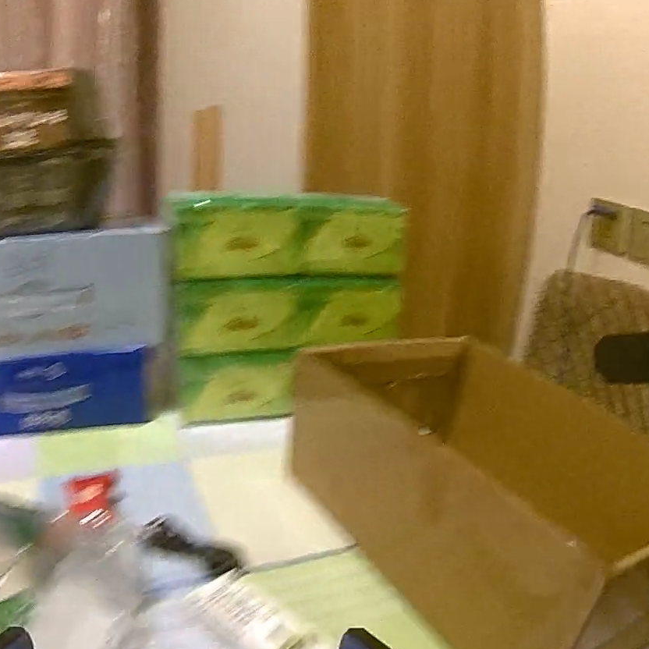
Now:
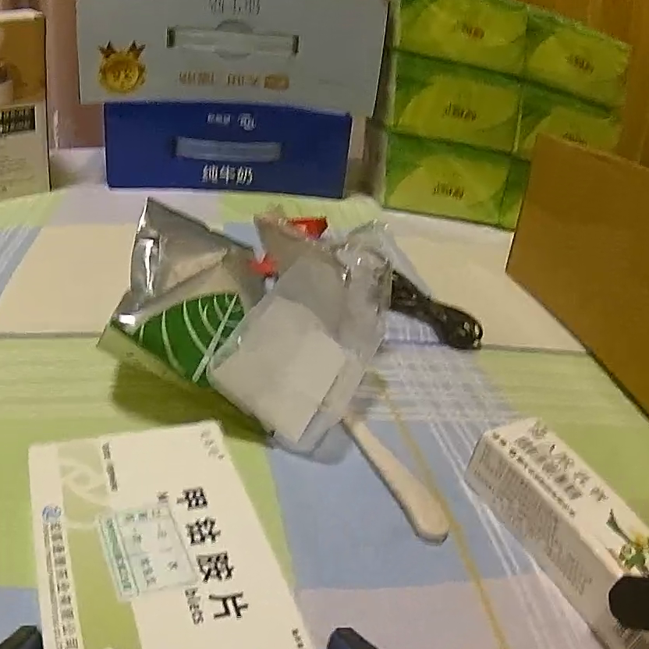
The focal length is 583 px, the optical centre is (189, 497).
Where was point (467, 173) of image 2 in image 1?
[255, 377]
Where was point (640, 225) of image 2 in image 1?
[376, 436]
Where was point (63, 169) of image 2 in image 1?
out of view
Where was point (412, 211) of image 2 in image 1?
[211, 421]
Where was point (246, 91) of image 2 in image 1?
[50, 344]
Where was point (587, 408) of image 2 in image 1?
[339, 608]
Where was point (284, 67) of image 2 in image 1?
[78, 318]
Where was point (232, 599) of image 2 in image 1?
out of view
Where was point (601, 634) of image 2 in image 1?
out of view
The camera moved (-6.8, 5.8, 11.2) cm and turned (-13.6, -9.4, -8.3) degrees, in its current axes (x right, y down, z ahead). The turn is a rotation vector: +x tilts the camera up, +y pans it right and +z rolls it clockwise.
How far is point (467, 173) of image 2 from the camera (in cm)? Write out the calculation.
In image 1: (255, 377)
Lens distortion: too large to triangulate
Depth by eye ≈ 45.7 cm
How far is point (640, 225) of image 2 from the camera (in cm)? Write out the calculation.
In image 1: (376, 436)
Lens distortion: too large to triangulate
Depth by eye ≈ 25.1 cm
